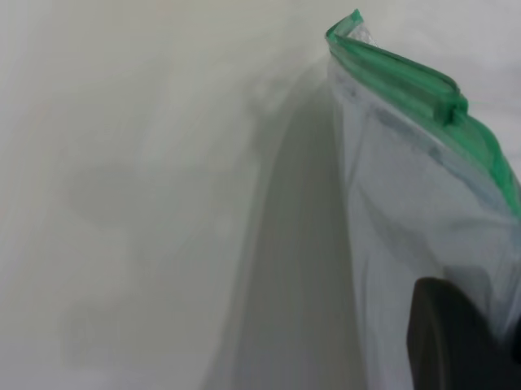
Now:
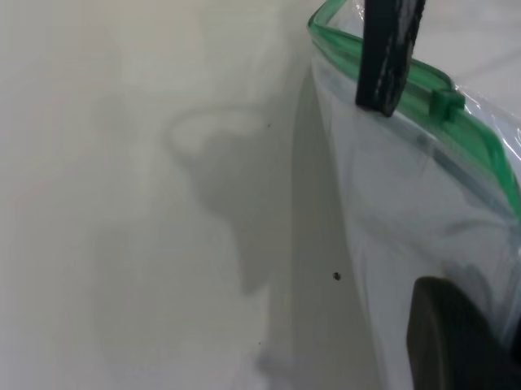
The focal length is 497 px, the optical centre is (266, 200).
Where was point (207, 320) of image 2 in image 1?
[227, 287]
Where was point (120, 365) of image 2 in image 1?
[129, 301]
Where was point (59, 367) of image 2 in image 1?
[67, 284]
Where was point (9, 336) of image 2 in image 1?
[26, 240]
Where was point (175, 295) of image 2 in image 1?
[200, 254]
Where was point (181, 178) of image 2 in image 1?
[232, 155]
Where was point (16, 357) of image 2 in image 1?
[27, 261]
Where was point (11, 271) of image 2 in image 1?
[48, 183]
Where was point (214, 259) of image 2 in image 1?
[246, 234]
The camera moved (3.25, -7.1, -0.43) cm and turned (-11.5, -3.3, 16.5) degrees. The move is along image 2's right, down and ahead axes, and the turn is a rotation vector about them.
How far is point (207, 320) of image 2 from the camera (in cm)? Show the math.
Same point in image 1: (227, 287)
Lens distortion: small
Corrected for the turn = (227, 287) rotated by (11.5, 3.3, -16.5) degrees = (267, 191)
Parallax in y = 191 - 320 = -129 px
Pixels from centre = 191 - 200 = -9 px
Depth = (focal length × move down - pixels from centre × move ahead) / parallax = (497 × (-7.1) - (-9) × (-0.43)) / (-129) = (-3528.7 - 3.87) / (-129) = -3532.57 / (-129) = 27.4 cm
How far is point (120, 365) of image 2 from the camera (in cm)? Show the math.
Same point in image 1: (129, 301)
Lens distortion: small
Corrected for the turn = (129, 301) rotated by (11.5, 3.3, -16.5) degrees = (181, 230)
Parallax in y = 230 - 365 = -135 px
Pixels from centre = 230 - 200 = 30 px
Depth = (focal length × move down - pixels from centre × move ahead) / parallax = (497 × (-7.1) - 30 × (-0.43)) / (-135) = (-3528.7 - (-12.9)) / (-135) = -3515.8 / (-135) = 26.0 cm
